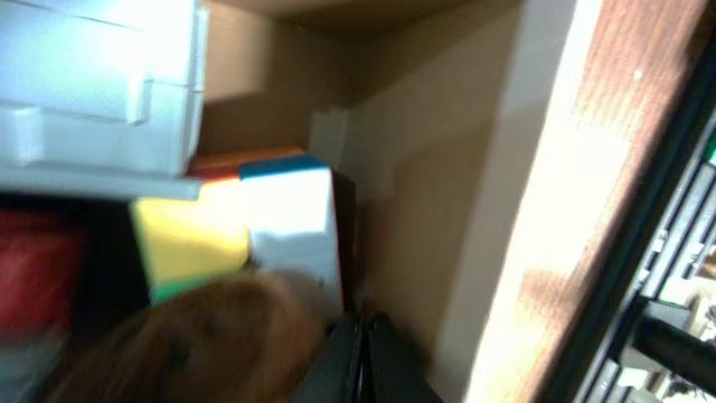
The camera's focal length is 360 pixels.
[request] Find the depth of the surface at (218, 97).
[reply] Roughly 13.0 centimeters
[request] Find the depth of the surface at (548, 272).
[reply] Roughly 21.6 centimeters
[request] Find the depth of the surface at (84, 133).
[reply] Roughly 8.7 centimeters
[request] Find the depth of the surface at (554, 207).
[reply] Roughly 20.4 centimeters
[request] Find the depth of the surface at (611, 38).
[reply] Roughly 18.8 centimeters
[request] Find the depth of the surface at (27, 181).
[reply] Roughly 8.3 centimeters
